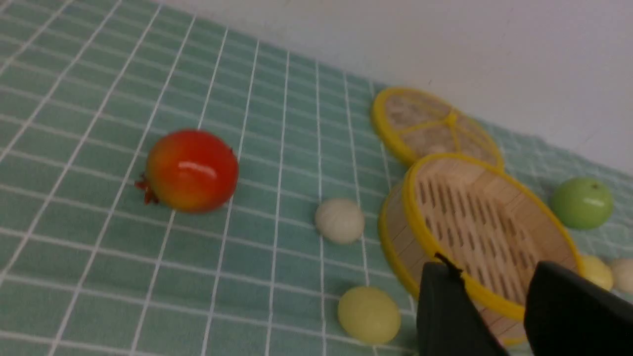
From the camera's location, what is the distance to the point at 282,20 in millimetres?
686

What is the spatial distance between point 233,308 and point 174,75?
331 mm

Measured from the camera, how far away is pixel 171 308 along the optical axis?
1.172 ft

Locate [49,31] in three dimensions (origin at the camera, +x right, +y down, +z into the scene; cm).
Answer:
(-32.1, -18.1, 53.3)

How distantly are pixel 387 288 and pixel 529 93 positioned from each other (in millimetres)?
492

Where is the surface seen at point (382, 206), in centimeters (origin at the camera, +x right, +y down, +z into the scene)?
(7.6, 2.8, 53.7)

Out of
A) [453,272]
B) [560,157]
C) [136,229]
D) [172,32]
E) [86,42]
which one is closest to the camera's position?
[453,272]

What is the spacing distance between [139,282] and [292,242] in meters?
0.153

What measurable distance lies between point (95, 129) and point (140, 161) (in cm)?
5.8

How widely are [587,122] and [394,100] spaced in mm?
372

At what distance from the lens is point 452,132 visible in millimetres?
728

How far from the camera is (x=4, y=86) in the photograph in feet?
1.462

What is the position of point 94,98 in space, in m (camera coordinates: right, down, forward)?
(-0.244, -0.092, 0.485)

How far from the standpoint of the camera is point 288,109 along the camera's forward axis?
24.55 inches

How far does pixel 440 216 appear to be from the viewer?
53.4 cm

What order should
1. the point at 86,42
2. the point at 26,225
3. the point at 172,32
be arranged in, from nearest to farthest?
the point at 26,225 → the point at 86,42 → the point at 172,32

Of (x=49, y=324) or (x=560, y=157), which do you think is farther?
(x=560, y=157)

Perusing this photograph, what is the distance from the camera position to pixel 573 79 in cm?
75.0

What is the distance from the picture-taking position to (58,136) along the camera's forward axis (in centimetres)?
42.9

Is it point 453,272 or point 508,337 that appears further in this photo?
point 508,337

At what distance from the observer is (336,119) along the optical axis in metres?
0.656

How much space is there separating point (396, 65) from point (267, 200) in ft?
1.232

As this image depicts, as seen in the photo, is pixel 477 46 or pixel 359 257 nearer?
pixel 359 257
